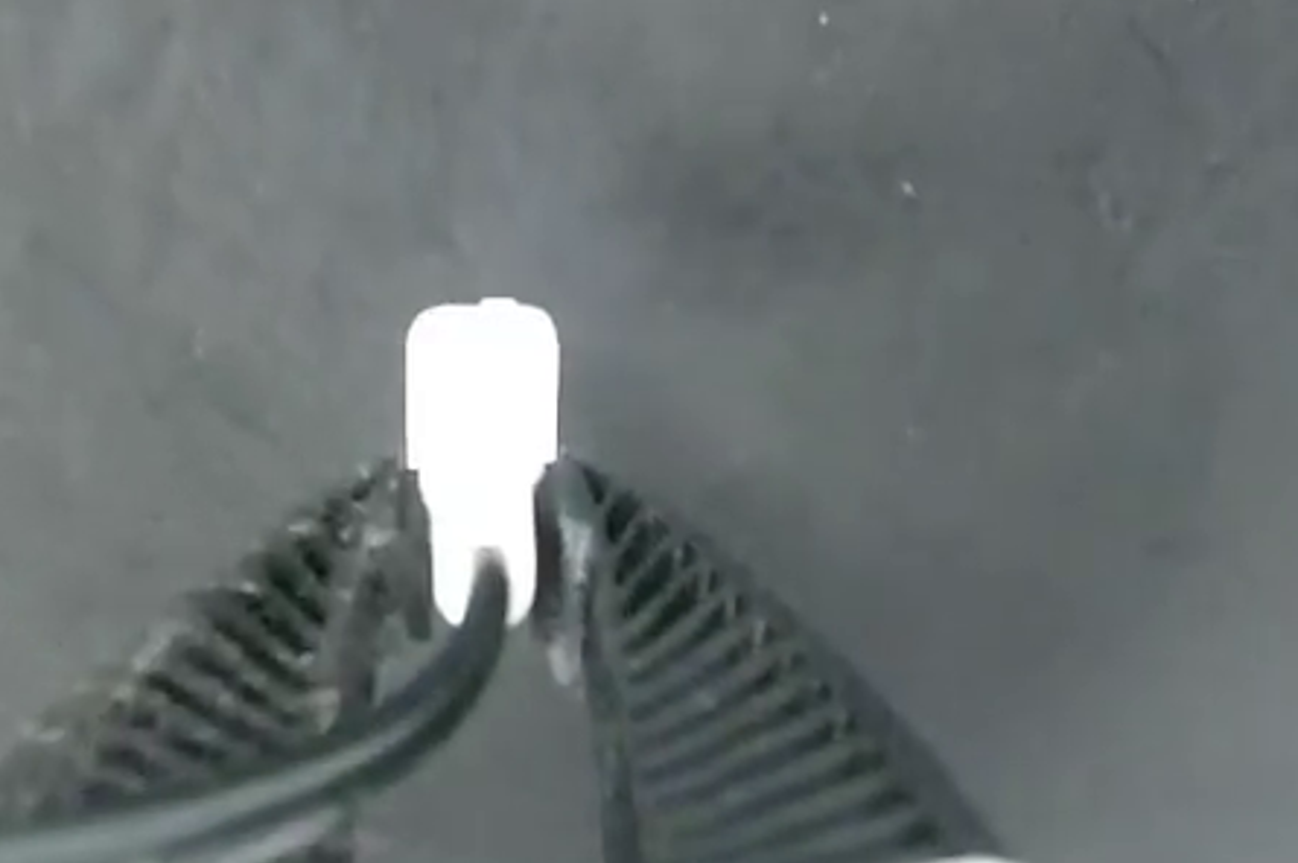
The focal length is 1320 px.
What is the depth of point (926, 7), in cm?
16.3
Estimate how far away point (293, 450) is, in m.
0.181
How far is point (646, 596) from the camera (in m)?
0.113
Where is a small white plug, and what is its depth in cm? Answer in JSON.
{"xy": [482, 406], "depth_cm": 13.0}
